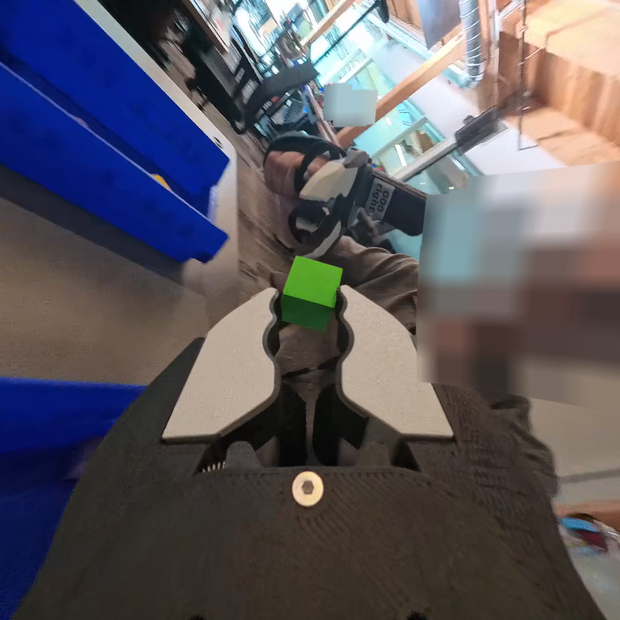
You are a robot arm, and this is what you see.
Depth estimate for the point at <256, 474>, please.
Around 5.2 centimeters.

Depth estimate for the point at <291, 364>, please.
Around 51.8 centimeters.

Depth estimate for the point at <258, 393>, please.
Around 7.3 centimeters.

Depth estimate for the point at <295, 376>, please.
Around 50.3 centimeters.

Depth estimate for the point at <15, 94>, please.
Around 21.4 centimeters.

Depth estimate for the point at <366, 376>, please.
Around 7.8 centimeters.

